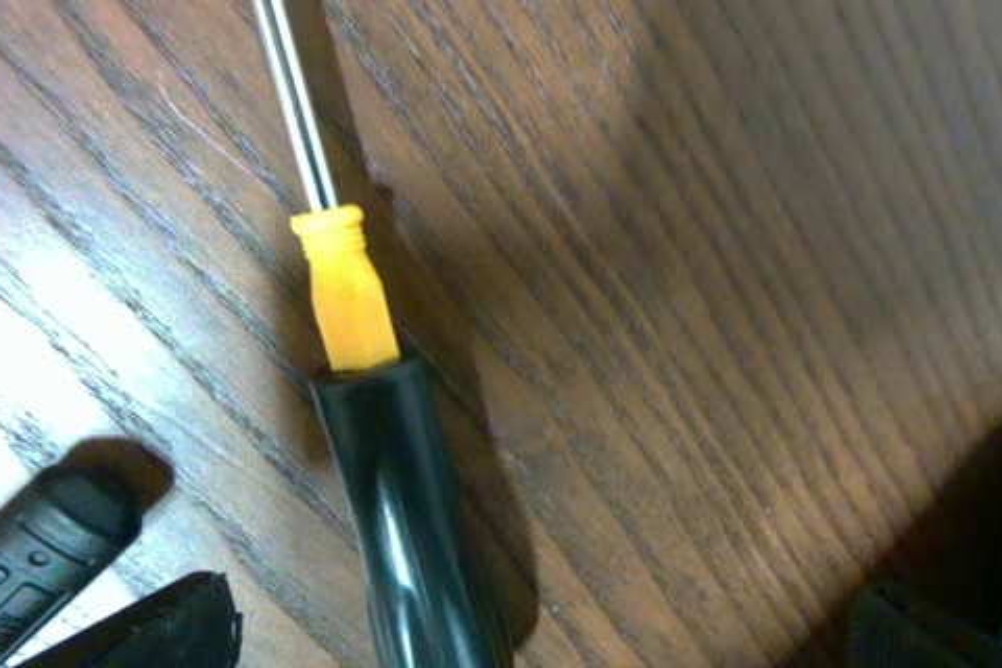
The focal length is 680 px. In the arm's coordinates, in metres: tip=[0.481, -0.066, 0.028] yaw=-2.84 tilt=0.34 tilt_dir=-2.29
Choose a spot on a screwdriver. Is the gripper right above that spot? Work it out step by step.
Screwdriver: pixel (439, 618)
Going straight down, the gripper lands at: (489, 501)
Error right in the image ≈ -0.013 m
Error up in the image ≈ -0.011 m
Image right, in the arm's axes = (cos(yaw), sin(yaw)) = (cos(-2.84), sin(-2.84)) = (-0.955, -0.297)
Image up, in the arm's axes = (-sin(yaw), cos(yaw)) = (0.297, -0.955)
Move = error right * image right + error up * image up = -0.013 * (-0.955, -0.297) + (-0.011) * (0.297, -0.955) = (0.009, 0.014) m
Goal = tip + move = (0.481, -0.066) + (0.009, 0.014) = (0.490, -0.052) m
Distance to move = sqrt(0.009^2 + 0.014^2) = 0.017 m
Lined up (within 0.02 m)? 0.017 < 0.02, so yes
